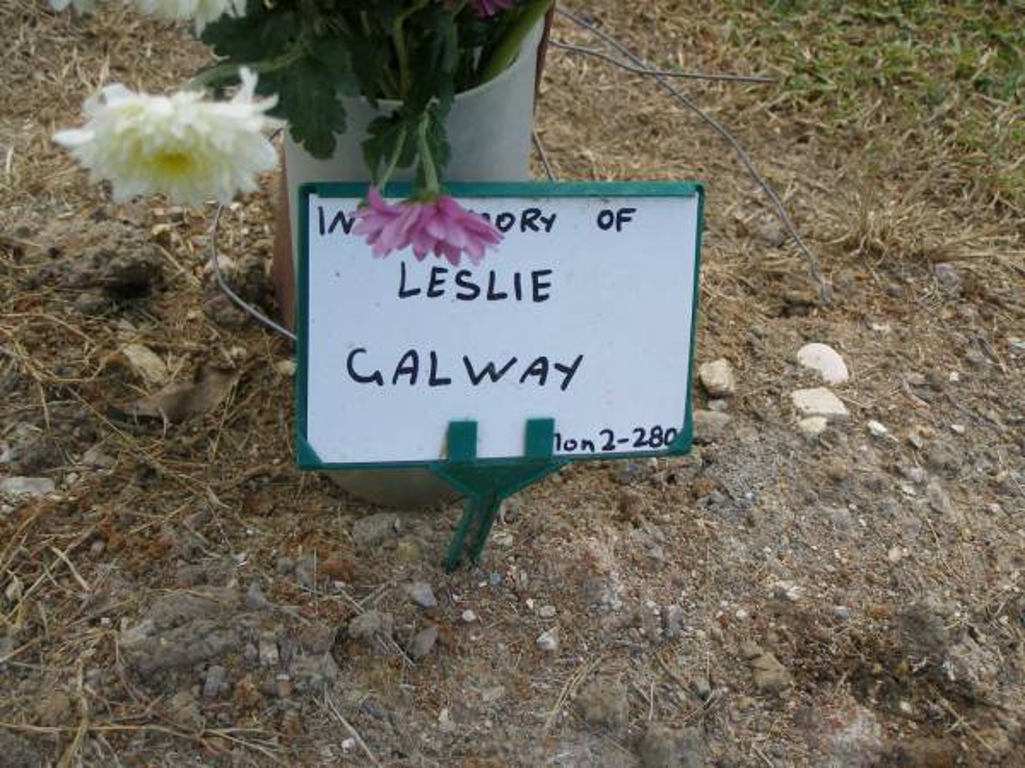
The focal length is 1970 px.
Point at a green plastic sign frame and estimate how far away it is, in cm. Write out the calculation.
Position in the image: (460, 430)
Edges: (398, 468), (661, 181)
Size in pixels = sqrt((661 - 398)^2 + (468 - 181)^2) = 389 px
Physical size: about 15.0 cm
Distance from the camera = focal length * physical size / size in pixels = 1970 * 15.0 / 389 = 76.0 cm
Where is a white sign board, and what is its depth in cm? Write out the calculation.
Position in the image: (503, 328)
Edges: (301, 359), (694, 297)
Size in pixels = sqrt((694 - 301)^2 + (359 - 297)^2) = 398 px
Physical size: about 15.0 cm
Distance from the camera = focal length * physical size / size in pixels = 1970 * 15.0 / 398 = 74.2 cm
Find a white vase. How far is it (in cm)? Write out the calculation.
Position in the image: (474, 157)
Edges: (364, 495), (538, 24)
Size in pixels = sqrt((538 - 364)^2 + (495 - 24)^2) = 502 px
Physical size: about 19.4 cm
Distance from the camera = focal length * physical size / size in pixels = 1970 * 19.4 / 502 = 76.1 cm
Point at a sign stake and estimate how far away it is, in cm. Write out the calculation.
Position in the image: (491, 480)
Edges: (445, 565), (537, 418)
Size in pixels = sqrt((537 - 445)^2 + (565 - 418)^2) = 173 px
Physical size: about 6.7 cm
Distance from the camera = focal length * physical size / size in pixels = 1970 * 6.7 / 173 = 76.3 cm
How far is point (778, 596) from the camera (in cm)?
84.2
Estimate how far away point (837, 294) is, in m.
1.019
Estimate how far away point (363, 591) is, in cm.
80.5
